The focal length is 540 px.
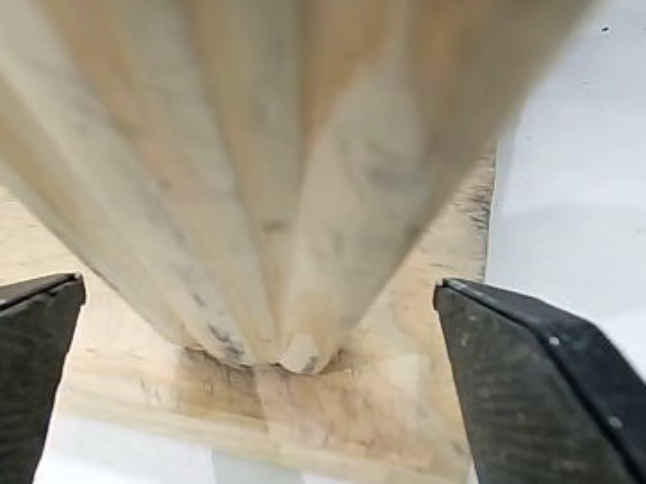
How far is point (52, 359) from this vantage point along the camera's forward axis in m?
0.083

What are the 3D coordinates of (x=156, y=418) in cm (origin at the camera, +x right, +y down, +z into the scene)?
(-4.3, 4.6, 13.4)

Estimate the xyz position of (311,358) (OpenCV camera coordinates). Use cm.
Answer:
(-0.3, 2.8, 12.8)

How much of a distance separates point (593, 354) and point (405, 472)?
0.072m

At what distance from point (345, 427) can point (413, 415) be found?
0.65 inches

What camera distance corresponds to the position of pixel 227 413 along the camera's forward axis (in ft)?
0.438

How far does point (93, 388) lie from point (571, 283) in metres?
0.131

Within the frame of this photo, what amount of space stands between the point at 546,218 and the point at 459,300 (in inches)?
3.44

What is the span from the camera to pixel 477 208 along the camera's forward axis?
164 mm

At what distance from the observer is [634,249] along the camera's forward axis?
0.159 m

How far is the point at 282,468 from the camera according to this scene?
0.128 meters

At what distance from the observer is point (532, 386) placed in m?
0.070

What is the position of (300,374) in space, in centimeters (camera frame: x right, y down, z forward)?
(-0.6, 3.3, 13.5)

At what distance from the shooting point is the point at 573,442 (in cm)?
6.2

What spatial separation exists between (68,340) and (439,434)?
0.284ft

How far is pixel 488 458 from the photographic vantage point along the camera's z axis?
8.4cm

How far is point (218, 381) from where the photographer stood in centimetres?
13.7
